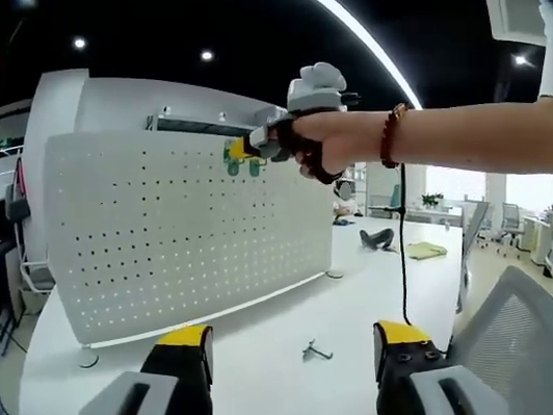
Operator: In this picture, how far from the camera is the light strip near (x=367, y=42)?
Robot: Estimated at 163.3 centimeters.
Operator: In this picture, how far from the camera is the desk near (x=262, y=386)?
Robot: Estimated at 23.0 centimeters.
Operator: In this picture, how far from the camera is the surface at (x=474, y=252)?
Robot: Estimated at 282.7 centimeters.
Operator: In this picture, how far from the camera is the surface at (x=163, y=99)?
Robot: Estimated at 237.1 centimeters.
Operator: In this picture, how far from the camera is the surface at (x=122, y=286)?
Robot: Estimated at 29.2 centimeters.
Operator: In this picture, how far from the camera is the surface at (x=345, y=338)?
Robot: Estimated at 33.4 centimeters.
